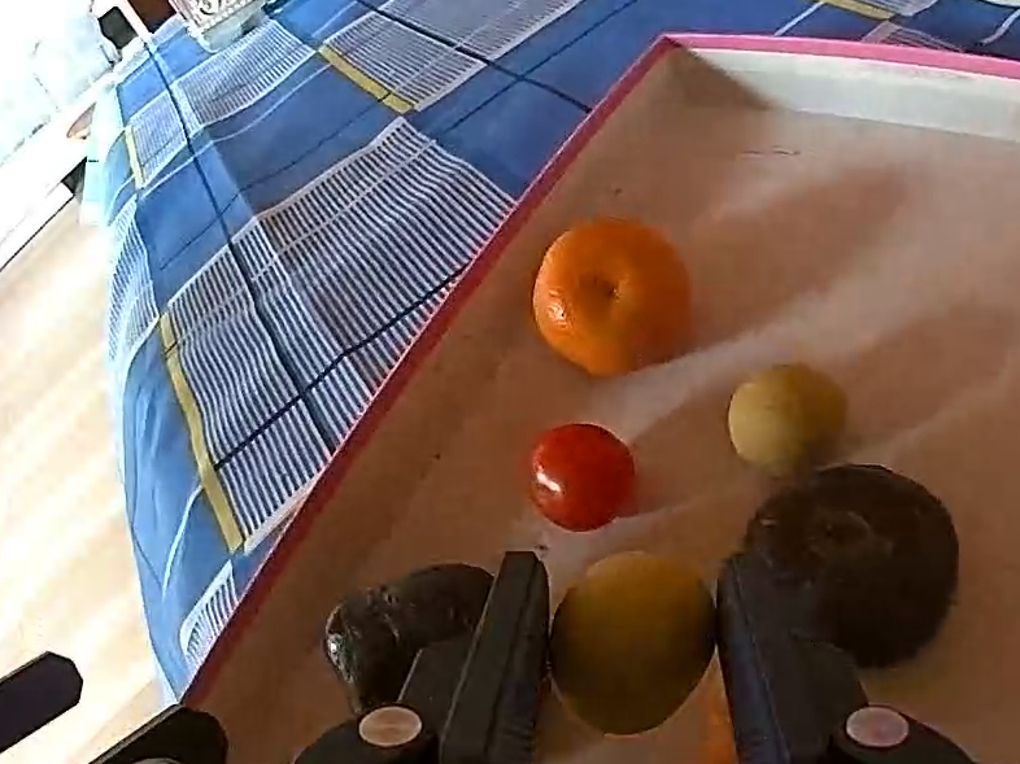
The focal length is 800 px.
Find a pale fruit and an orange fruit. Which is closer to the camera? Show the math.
Pale fruit: at (788, 414), depth ≈ 17.3 cm
Orange fruit: at (615, 284), depth ≈ 19.9 cm
Comparison: 17.3 < 19.9
Answer: pale fruit
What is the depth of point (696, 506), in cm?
18.9
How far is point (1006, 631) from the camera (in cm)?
14.8
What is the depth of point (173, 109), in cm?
51.5
